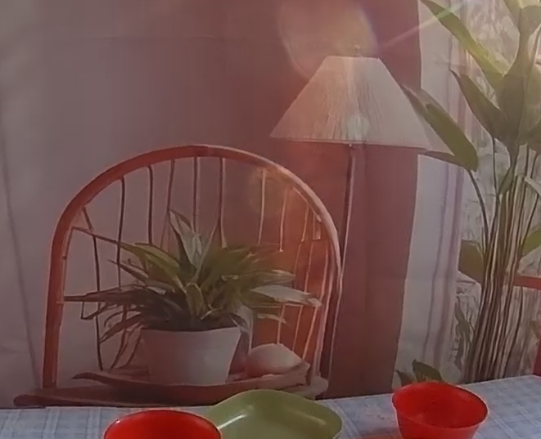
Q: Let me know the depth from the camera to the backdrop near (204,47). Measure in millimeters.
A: 745 millimeters
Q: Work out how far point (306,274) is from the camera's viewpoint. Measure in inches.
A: 33.4 inches
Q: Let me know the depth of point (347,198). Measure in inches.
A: 33.0 inches
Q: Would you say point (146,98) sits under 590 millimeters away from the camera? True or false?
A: false
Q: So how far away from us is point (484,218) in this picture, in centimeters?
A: 90.4 centimeters
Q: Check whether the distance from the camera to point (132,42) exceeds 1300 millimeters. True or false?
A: false
